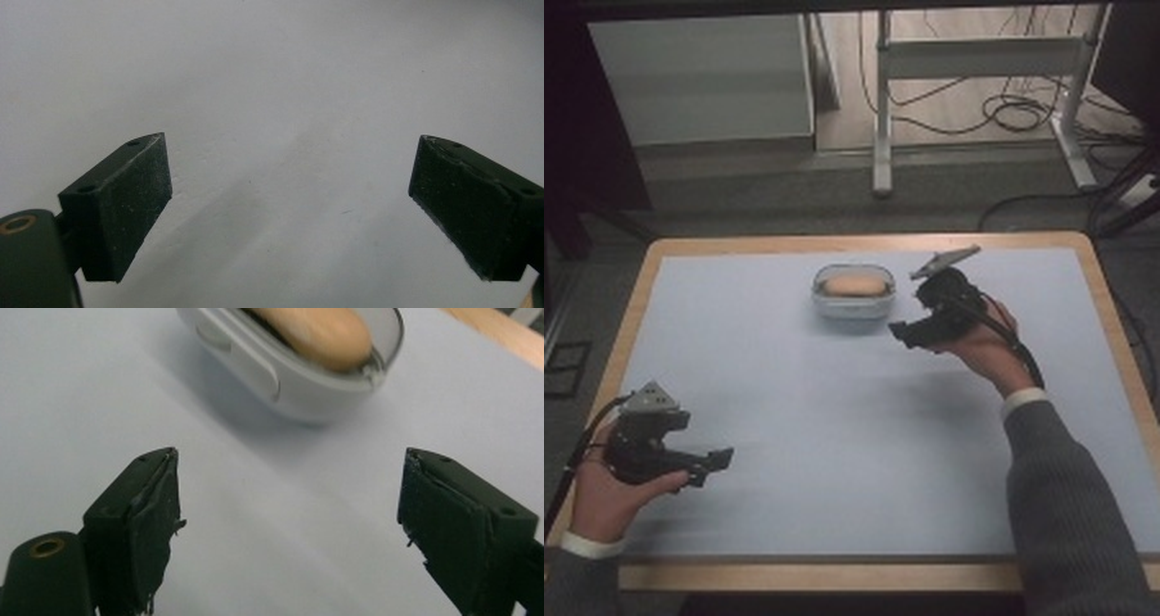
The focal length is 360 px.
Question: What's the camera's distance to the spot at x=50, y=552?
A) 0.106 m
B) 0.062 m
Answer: B

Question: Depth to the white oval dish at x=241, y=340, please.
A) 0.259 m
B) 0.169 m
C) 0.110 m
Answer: B

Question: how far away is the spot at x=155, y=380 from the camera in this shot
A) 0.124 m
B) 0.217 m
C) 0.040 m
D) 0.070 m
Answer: B

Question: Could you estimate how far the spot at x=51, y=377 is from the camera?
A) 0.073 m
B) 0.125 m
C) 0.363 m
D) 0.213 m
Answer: D

